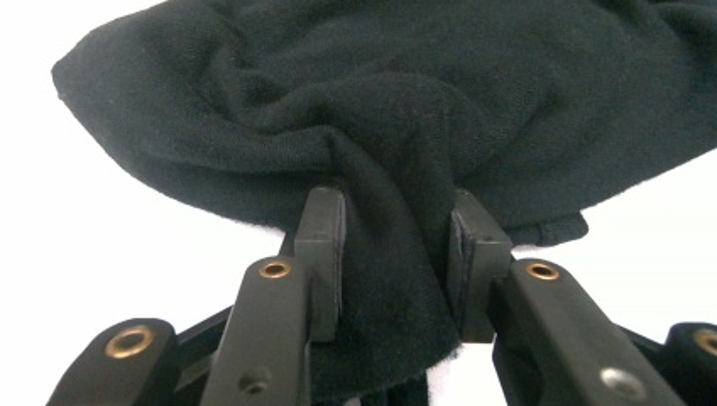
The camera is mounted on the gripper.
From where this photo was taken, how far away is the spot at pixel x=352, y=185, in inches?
Around 3.9 inches.
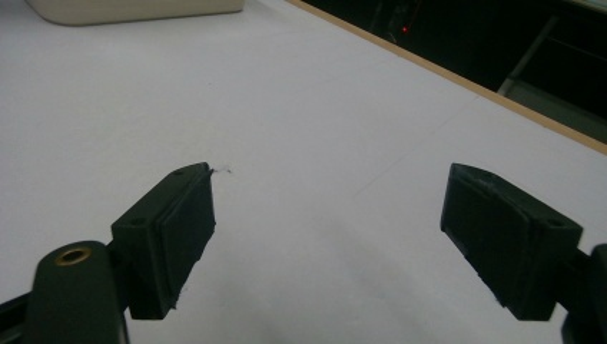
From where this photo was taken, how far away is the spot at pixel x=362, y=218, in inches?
Around 7.8 inches.
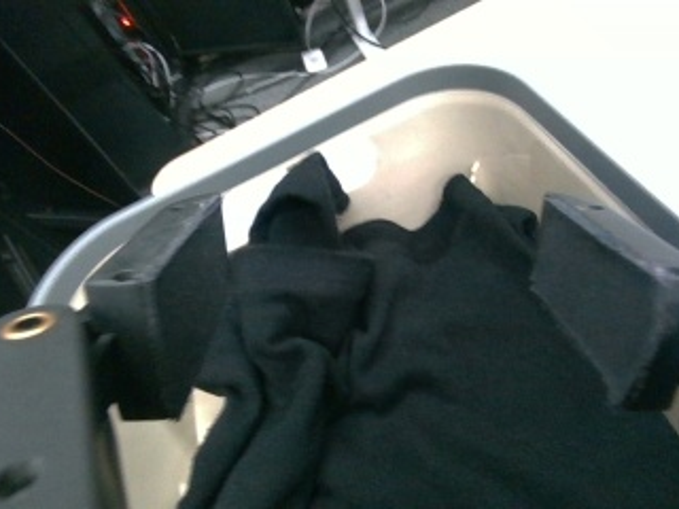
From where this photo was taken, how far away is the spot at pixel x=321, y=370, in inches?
Around 7.0 inches.
